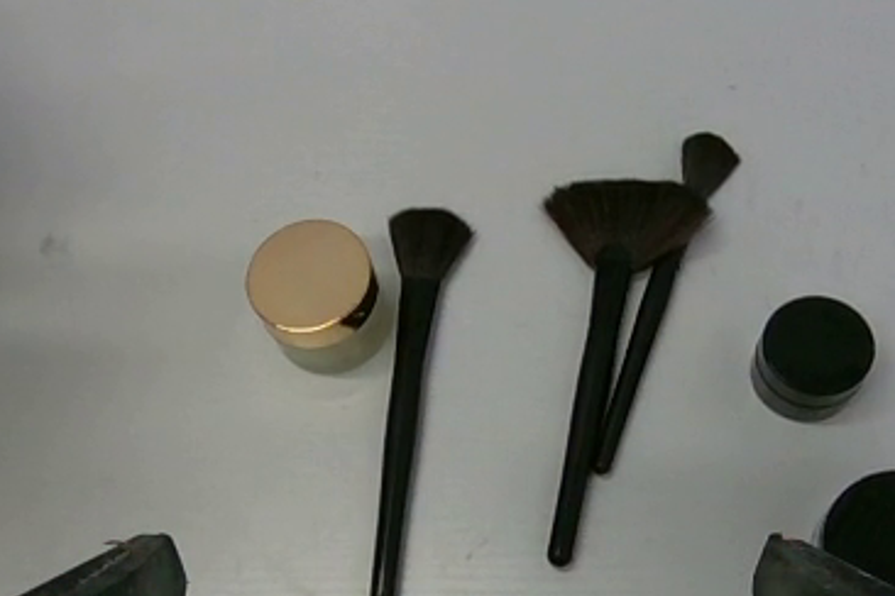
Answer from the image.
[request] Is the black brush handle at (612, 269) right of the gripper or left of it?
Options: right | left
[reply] right
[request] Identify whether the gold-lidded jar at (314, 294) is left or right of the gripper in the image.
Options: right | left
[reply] left
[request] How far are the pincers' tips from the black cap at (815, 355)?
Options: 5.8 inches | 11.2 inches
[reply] 11.2 inches
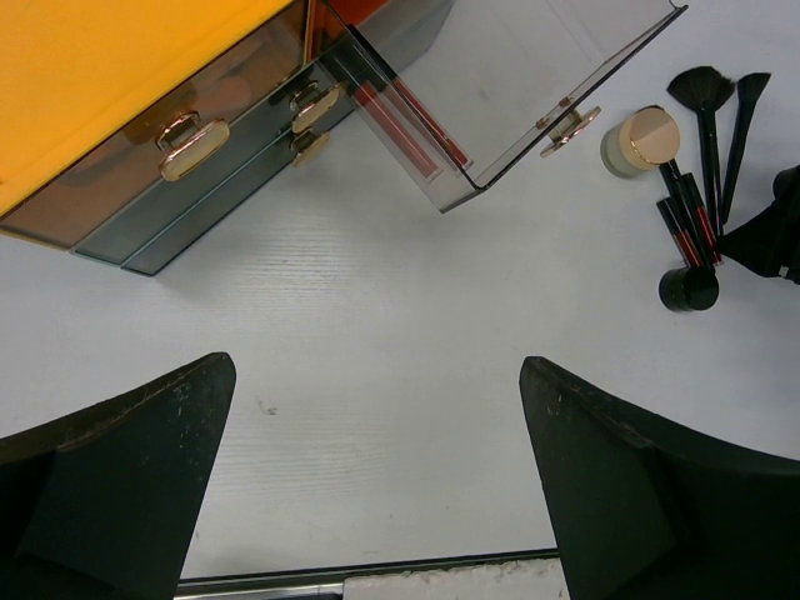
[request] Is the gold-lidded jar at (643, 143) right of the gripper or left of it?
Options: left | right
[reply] right
